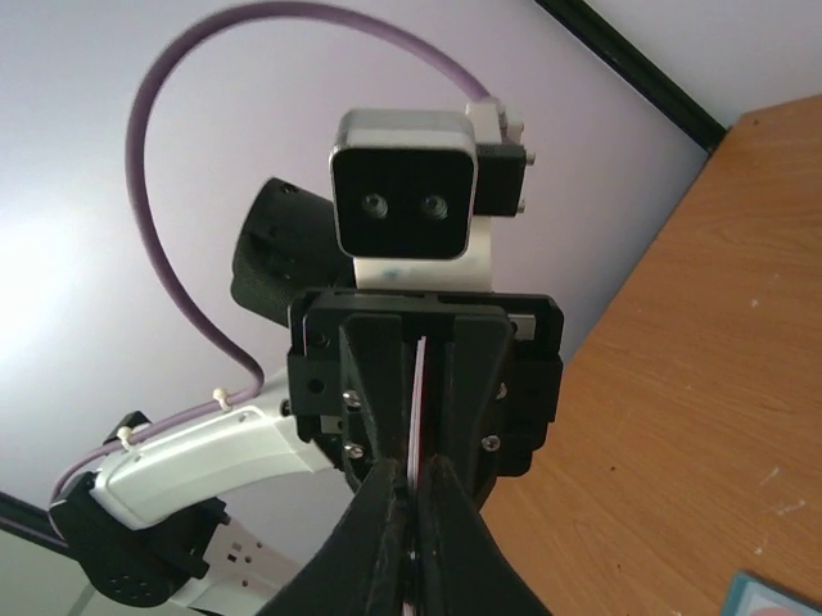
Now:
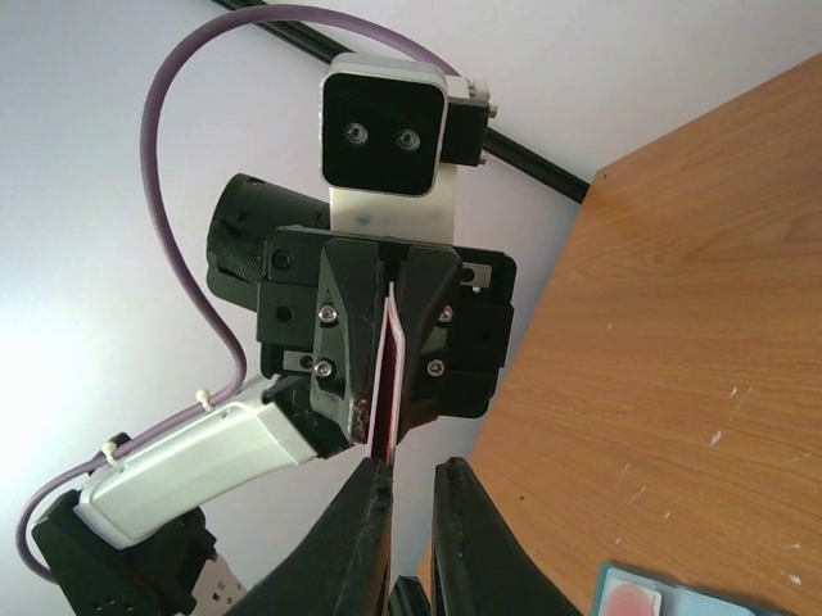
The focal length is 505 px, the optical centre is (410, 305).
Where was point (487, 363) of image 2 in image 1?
moved
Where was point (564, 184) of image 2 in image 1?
[693, 121]
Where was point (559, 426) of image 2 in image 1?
[671, 402]
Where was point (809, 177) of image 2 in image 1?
out of view
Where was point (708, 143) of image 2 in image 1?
out of view
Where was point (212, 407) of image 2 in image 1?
moved
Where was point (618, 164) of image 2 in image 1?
[778, 110]
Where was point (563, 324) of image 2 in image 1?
[680, 287]
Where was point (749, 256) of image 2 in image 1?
out of view
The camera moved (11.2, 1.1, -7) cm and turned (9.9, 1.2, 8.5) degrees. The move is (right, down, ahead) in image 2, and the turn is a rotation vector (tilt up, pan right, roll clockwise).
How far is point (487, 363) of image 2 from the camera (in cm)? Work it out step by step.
In image 1: it moved, so can't triangulate
Depth by eye ≈ 20.6 cm
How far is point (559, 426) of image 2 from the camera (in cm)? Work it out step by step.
In image 1: (671, 402)
Lens distortion: small
Without the rotation = (671, 402) rotated by (-9.9, -1.2, -8.5) degrees = (687, 453)
Parallax in x = 687 - 559 = 128 px
Pixels from centre = 687 - 410 = 277 px
Depth = (focal length · move right - pixels from centre · move ahead) / parallax = (505 · 11.2 - 277 · (-7)) / 128 = (5656 - (-1939)) / 128 = 7595 / 128 = 59.3 cm
